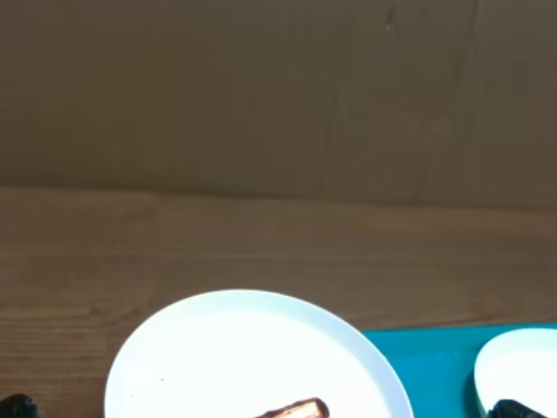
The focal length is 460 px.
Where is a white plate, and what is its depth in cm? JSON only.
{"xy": [240, 353], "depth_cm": 32.1}
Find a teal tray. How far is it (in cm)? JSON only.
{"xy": [429, 354], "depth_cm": 36.2}
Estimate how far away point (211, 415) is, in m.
0.276
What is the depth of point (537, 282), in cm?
48.9
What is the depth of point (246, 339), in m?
0.330
